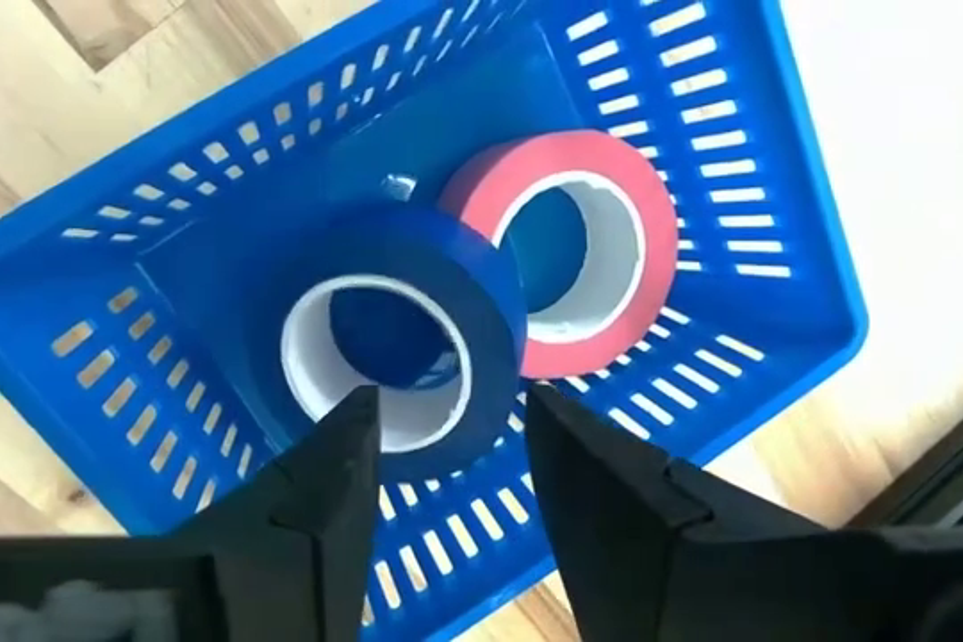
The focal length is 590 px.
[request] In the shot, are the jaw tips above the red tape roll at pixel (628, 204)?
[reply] No.
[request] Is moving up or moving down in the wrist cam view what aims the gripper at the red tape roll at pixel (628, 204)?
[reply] Up.
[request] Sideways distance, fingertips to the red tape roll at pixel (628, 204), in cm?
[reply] 4.3 centimeters to the right.
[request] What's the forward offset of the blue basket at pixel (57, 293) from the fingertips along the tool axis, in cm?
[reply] 1.3 centimeters.
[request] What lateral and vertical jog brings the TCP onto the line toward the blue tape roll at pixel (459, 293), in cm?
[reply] 0.1 centimeters to the left, then 2.0 centimeters up.
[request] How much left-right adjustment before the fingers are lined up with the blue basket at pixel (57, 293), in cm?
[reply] 8.0 centimeters to the left.
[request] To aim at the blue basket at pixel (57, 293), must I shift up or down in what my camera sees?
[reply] Up.
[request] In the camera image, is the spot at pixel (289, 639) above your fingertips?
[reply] No.
